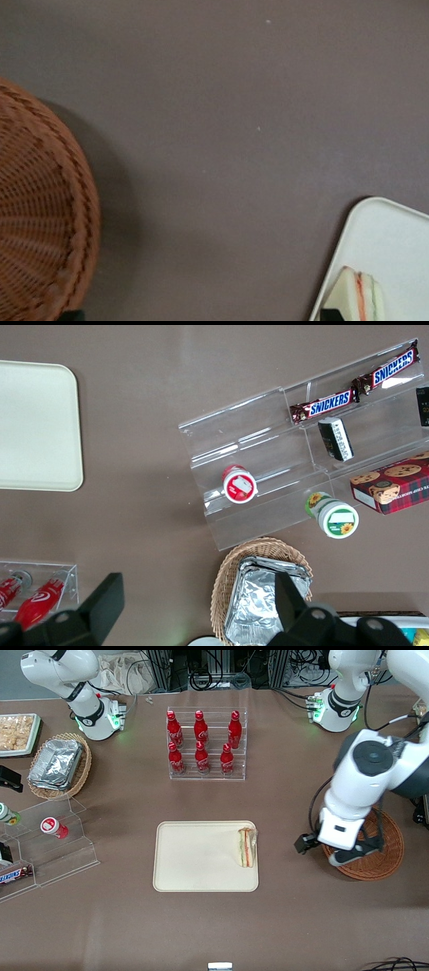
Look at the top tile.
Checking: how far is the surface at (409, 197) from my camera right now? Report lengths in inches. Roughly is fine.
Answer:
roughly 18 inches
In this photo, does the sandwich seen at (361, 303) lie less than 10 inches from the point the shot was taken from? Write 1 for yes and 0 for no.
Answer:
0
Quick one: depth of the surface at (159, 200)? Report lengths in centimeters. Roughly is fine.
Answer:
roughly 45 centimeters
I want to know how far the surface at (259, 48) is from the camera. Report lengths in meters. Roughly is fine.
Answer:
roughly 0.46 meters
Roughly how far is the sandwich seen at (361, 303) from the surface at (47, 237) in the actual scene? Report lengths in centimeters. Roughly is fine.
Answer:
roughly 34 centimeters
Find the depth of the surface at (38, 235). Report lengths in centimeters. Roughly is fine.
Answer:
roughly 44 centimeters
